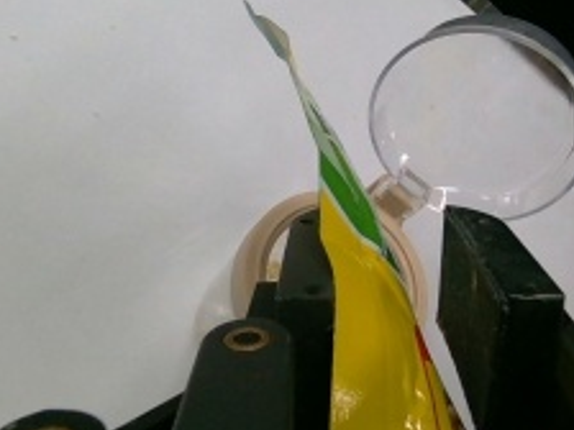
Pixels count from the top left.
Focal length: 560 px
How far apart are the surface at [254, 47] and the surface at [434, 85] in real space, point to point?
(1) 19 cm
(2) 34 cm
1
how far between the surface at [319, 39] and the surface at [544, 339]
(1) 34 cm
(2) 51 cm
1
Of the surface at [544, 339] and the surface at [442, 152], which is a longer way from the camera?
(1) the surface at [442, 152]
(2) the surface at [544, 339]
1
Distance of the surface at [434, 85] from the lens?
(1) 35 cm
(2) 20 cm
2
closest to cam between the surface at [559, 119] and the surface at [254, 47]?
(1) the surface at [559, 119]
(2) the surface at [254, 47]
1
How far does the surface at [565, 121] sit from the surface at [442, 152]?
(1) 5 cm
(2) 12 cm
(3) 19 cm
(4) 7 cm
1
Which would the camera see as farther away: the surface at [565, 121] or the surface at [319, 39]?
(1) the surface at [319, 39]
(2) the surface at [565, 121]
1
